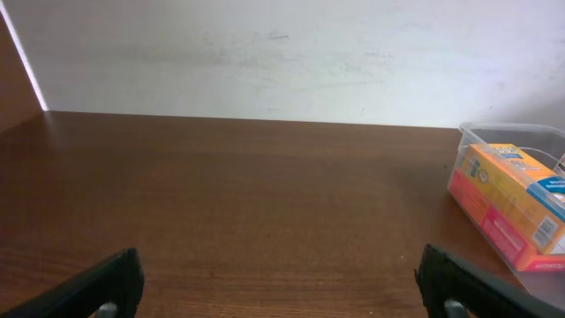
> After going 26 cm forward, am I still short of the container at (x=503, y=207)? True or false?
False
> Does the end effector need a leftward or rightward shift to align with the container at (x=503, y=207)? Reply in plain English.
right
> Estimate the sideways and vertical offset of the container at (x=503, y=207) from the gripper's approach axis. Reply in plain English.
It's 24.5 cm to the right and 11.3 cm down in the gripper's frame.
